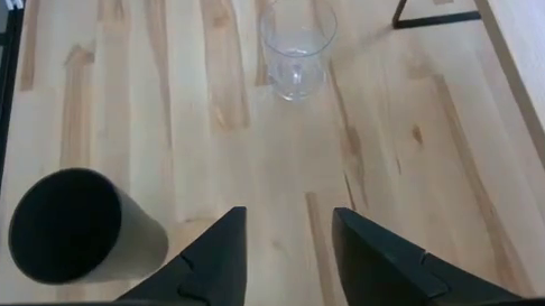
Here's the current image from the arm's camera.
**Question:** Checking: how far is the black cup @ column 76, row 229 from my camera right now, in cm? A rough figure will do. Digits only.
**Answer:** 29

**Question:** Estimate depth: the shelf leg @ column 439, row 20. Answer in cm. A rough figure will do. Digits only.
**Answer:** 44

**Question:** What depth would a depth sensor at the camera report for the spot at pixel column 168, row 118, in cm? A rough figure will do. Digits only.
**Answer:** 41

**Question:** how far away is the spot at pixel column 168, row 118 from the black cup @ column 76, row 229
Answer in cm. A rough figure will do. Digits only.
**Answer:** 16

**Question:** Looking at this photo, would you say the spot at pixel column 211, row 276 is nearer to the camera than the spot at pixel column 267, row 170? Answer yes or no.
**Answer:** yes

**Question:** Let me know the depth of the spot at pixel column 48, row 129. Answer in cm. A rough figure will do. Digits only.
**Answer:** 41

**Question:** I need to know if the spot at pixel column 90, row 166 is closer than 90cm to the camera. Answer yes or no.
**Answer:** yes

